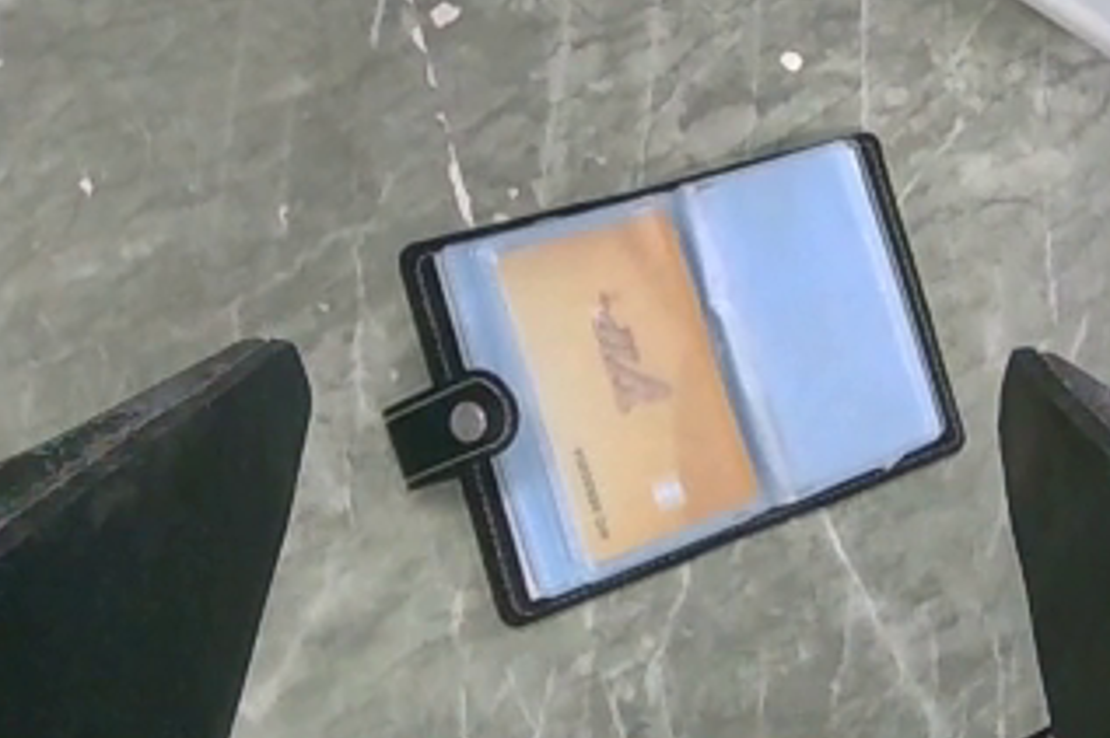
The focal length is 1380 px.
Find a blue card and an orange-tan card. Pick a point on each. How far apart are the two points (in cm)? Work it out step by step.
Blue card: at (814, 348), depth ~ 40.4 cm
Orange-tan card: at (628, 393), depth ~ 37.5 cm
Gap across the image ~ 5.4 cm
Depth gap = 40.4 - 37.5 = 2.9 cm
Distance = sqrt(gap across the image**2 + depth gap**2) = sqrt(5.4**2 + 2.9**2) = 6.1 cm
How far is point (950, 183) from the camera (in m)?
0.453
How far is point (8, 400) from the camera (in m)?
0.315
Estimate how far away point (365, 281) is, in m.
0.358
